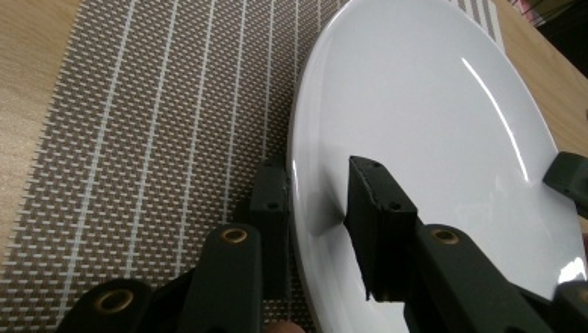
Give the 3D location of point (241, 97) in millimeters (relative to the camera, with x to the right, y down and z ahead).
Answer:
(-19, -25, 120)

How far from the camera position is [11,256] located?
0.242 ft

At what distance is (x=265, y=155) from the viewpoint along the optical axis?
4.71 inches

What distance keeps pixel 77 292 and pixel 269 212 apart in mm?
52

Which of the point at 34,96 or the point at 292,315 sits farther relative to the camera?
the point at 292,315

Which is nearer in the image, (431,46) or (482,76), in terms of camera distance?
(431,46)

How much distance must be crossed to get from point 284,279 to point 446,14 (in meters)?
0.169

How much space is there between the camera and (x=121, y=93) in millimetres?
96

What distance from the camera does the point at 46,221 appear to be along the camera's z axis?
3.10 inches

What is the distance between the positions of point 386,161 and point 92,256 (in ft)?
0.378

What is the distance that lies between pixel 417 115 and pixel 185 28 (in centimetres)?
11.9

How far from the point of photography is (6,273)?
0.072m

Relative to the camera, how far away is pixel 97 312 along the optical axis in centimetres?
5.1

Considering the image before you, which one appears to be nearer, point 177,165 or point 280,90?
point 177,165

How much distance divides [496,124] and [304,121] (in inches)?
6.45

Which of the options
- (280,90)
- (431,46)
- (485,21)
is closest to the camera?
(280,90)

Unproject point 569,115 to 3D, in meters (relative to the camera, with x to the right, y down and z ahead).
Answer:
(0.302, -0.056, 0.361)

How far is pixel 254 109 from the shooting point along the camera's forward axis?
0.399 ft

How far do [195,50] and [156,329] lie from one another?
0.294 feet

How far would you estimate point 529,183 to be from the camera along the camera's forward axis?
7.93 inches

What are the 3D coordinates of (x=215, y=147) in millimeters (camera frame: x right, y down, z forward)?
(-26, -6, 109)

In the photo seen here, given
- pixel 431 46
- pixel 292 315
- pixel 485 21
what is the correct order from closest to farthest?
pixel 292 315 < pixel 431 46 < pixel 485 21

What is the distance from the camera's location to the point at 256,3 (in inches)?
5.34
